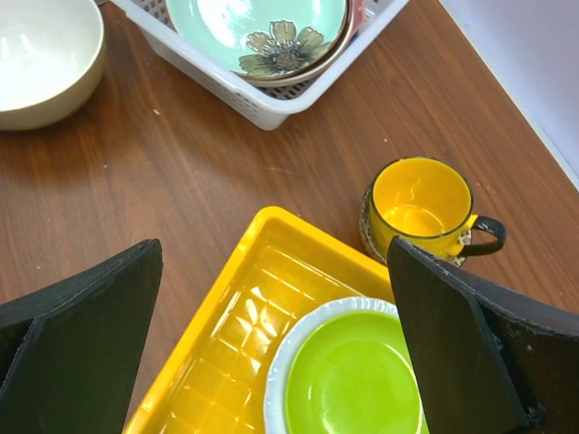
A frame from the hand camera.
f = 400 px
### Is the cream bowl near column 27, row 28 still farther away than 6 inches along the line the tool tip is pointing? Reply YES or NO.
YES

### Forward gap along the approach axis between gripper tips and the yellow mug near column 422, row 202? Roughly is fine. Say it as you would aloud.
seven inches

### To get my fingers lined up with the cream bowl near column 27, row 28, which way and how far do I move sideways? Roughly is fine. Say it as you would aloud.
eleven inches left

